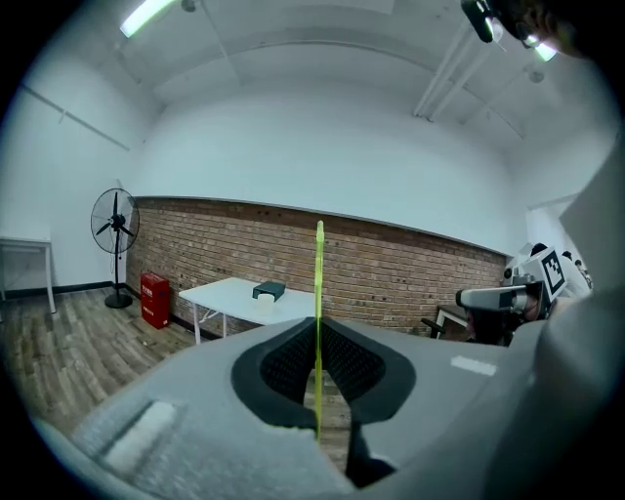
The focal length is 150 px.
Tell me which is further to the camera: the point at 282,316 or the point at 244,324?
the point at 244,324

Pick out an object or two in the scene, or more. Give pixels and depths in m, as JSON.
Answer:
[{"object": "distant tabletop", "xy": [226, 288], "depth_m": 0.916}]

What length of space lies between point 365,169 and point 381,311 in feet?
4.027

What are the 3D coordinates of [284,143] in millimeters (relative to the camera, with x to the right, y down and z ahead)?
(-260, -918, 1123)

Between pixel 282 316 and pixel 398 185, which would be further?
pixel 398 185

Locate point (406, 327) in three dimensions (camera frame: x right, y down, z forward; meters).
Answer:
(0.884, 0.769, 1.174)

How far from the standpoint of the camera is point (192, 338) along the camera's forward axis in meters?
1.152

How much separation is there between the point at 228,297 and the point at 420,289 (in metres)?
1.568

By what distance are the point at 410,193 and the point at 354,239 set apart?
0.636 metres

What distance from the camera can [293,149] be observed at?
3.669 feet

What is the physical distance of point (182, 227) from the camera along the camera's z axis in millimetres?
1263

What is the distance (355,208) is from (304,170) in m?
0.516

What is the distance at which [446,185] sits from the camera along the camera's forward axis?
1.078 meters

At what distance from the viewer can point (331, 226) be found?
122.8 centimetres

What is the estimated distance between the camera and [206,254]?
1.243m

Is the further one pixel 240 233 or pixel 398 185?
pixel 240 233

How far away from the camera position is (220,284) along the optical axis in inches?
37.61

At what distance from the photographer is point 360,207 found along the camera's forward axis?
108.9 centimetres
